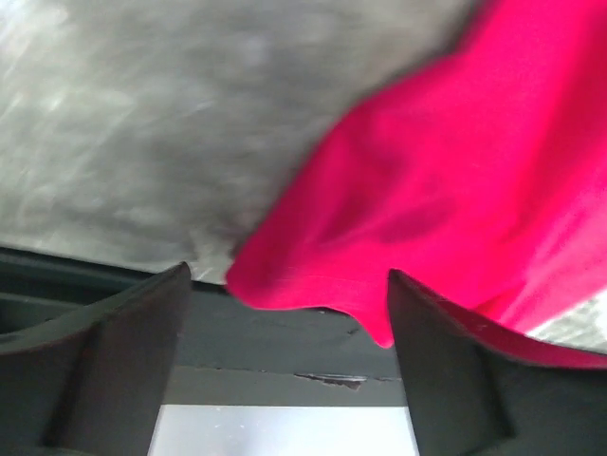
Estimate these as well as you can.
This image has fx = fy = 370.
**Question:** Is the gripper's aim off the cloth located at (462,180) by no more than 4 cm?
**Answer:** no

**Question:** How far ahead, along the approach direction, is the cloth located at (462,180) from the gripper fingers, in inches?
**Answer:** 1.1

